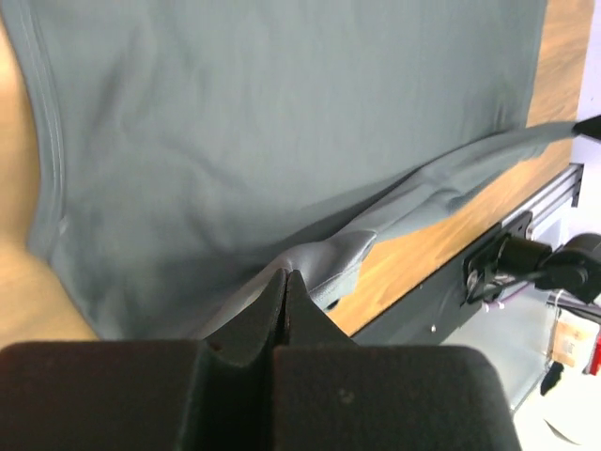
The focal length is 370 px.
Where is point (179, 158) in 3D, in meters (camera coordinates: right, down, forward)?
(-0.077, -0.045, 0.229)

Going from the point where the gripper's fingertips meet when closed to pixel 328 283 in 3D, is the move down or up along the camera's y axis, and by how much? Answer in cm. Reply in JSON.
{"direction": "down", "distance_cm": 2.2}

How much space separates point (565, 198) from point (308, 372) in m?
0.860

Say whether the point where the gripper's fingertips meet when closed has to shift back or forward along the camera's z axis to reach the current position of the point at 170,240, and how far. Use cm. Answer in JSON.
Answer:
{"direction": "forward", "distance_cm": 8.8}

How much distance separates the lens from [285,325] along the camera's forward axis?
3.59 inches

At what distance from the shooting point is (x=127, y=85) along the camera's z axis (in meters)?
0.200

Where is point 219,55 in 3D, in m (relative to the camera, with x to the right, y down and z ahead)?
(-0.052, -0.109, 0.229)

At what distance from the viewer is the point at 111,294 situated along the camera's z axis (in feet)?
0.737

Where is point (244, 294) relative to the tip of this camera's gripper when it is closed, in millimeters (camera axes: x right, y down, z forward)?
(-35, 27, 113)

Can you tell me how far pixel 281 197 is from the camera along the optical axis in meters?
0.286

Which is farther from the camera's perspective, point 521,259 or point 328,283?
point 521,259

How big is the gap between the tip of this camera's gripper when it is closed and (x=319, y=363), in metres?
0.117

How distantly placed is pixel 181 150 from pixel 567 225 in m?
0.830

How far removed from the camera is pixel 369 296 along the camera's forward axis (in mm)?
393

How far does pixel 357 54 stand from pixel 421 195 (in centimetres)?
15.3

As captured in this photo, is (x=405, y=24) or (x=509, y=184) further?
(x=509, y=184)

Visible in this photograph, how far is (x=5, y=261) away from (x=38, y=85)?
90 mm

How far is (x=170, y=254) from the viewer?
0.241 meters

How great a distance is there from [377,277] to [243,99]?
23.6cm

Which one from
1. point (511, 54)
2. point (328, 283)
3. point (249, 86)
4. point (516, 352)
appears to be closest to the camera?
point (249, 86)

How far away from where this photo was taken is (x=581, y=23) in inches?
21.91

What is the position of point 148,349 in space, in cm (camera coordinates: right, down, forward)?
(-1.4, 1.1, 3.3)

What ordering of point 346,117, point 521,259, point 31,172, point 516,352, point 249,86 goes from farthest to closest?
point 516,352
point 521,259
point 346,117
point 249,86
point 31,172

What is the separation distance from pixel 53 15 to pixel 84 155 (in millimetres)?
66

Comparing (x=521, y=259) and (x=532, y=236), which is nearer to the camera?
(x=521, y=259)

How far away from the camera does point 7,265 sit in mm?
188

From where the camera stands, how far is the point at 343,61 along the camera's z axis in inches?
11.45
